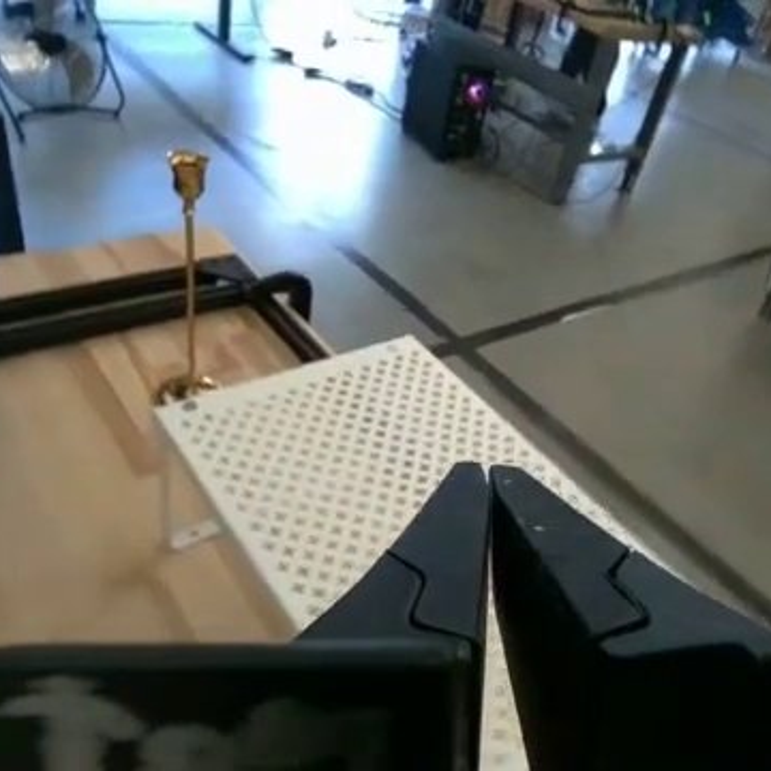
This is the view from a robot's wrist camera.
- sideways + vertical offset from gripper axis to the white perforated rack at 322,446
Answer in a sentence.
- Move 88 millimetres to the left and 149 millimetres down.
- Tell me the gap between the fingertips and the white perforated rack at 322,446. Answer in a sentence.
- I estimate 370 millimetres.
